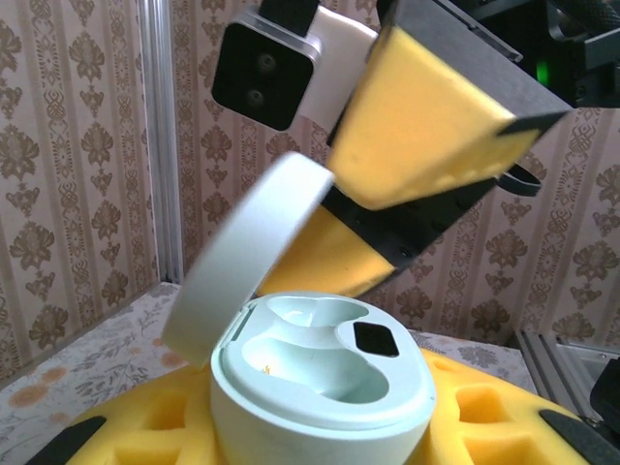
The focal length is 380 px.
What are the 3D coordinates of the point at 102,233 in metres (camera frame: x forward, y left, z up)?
(0.672, 0.379, -0.002)

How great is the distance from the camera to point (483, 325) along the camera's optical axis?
28.00 inches

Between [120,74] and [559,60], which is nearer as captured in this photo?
[559,60]

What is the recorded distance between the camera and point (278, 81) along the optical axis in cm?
16.5

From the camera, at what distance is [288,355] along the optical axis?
7.5 cm

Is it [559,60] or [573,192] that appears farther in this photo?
[573,192]

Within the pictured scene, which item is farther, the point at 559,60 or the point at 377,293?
the point at 377,293

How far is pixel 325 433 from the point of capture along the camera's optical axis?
0.183ft

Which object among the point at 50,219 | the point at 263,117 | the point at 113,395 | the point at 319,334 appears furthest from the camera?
the point at 50,219

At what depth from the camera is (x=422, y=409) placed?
64 mm

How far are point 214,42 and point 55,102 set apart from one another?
0.291m

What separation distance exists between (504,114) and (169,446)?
0.091m

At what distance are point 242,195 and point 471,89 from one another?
711 millimetres

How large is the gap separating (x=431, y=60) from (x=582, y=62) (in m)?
0.161

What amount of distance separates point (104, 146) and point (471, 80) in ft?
2.300

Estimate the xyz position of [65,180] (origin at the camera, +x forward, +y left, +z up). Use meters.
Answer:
(0.586, 0.389, 0.082)

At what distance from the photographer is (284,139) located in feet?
2.333

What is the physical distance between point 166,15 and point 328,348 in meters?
0.800

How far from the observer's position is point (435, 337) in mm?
664

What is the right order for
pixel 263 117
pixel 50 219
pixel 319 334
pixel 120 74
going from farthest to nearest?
pixel 120 74, pixel 50 219, pixel 263 117, pixel 319 334

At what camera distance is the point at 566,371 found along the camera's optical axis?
590 mm

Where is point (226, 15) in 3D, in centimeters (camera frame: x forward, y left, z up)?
(67.2, 15.7, 39.2)

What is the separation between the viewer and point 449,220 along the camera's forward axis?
0.160 metres
